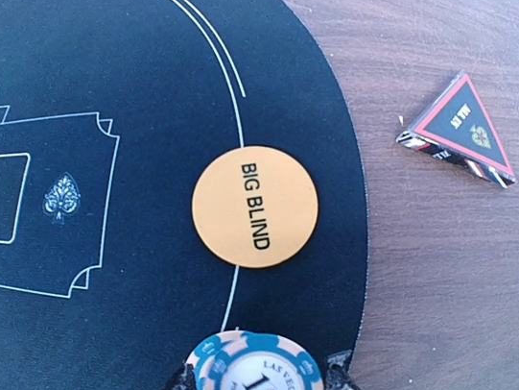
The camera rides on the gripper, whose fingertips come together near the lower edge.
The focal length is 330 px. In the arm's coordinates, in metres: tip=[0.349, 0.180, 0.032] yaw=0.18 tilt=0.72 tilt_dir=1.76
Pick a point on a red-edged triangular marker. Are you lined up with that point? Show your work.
Red-edged triangular marker: at (455, 132)
Where the gripper would land if lowered vertically: (259, 381)
Error right in the picture ≈ 0.095 m
Error up in the picture ≈ 0.097 m
Picture right, in the arm's axes = (cos(yaw), sin(yaw)) = (cos(0.18), sin(0.18)) = (0.984, 0.179)
Picture up, in the arm's axes = (-sin(yaw), cos(yaw)) = (-0.179, 0.984)
Move = error right · picture right + error up · picture up = 0.095 · (0.984, 0.179) + 0.097 · (-0.179, 0.984) = (0.076, 0.112) m
New position = tip + move = (0.349, 0.180) + (0.076, 0.112) = (0.425, 0.292) m
Distance to move = √(0.076² + 0.112²) = 0.135 m
Lined up (within 0.02 m)? 0.135 ≥ 0.02, so no
